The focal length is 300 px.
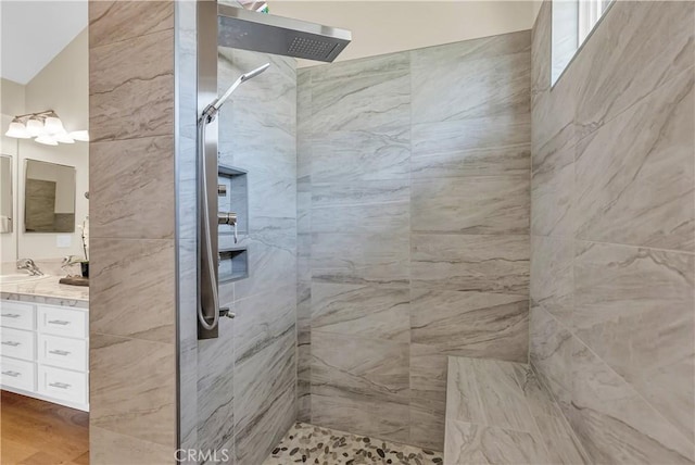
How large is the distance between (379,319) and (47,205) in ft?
9.30

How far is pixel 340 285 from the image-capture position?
189cm

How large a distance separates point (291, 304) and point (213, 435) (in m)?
0.79

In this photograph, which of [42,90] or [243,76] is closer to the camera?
[243,76]

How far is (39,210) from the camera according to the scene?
2441 millimetres

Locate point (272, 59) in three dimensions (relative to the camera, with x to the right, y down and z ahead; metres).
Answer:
(-0.43, -0.99, 1.72)

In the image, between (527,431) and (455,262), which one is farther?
(455,262)

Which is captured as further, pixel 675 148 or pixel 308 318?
pixel 308 318

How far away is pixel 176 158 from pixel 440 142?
132 centimetres

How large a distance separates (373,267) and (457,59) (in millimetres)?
1267

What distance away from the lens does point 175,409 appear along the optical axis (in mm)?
1062

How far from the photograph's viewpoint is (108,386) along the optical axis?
3.76 ft

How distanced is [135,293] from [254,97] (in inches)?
42.7

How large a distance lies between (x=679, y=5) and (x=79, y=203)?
3392mm

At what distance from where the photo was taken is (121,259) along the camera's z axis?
1112mm

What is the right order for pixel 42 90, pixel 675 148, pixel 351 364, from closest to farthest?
pixel 675 148 < pixel 351 364 < pixel 42 90

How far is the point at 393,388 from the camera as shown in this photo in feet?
5.89

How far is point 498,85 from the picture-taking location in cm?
159

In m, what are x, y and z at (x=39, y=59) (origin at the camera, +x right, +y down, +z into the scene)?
(-2.48, -1.39, 2.41)

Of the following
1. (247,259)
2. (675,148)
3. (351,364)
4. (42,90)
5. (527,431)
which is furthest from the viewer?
(42,90)

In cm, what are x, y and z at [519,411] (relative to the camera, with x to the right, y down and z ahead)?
(66, 68, 115)

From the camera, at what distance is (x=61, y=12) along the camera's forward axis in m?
2.27

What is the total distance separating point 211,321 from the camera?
3.79 ft
